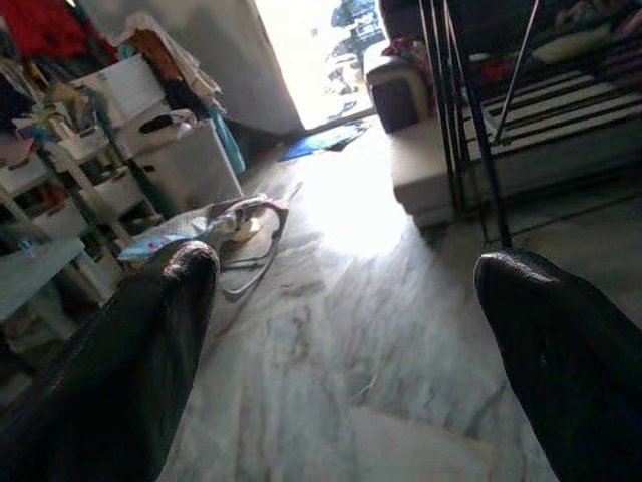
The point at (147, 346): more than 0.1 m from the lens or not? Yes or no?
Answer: No.
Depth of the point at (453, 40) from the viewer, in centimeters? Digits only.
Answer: 75
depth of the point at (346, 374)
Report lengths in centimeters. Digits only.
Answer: 104
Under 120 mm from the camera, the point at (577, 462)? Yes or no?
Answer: Yes.
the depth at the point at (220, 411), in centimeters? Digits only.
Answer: 109
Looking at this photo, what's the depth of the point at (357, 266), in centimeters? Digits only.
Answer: 141
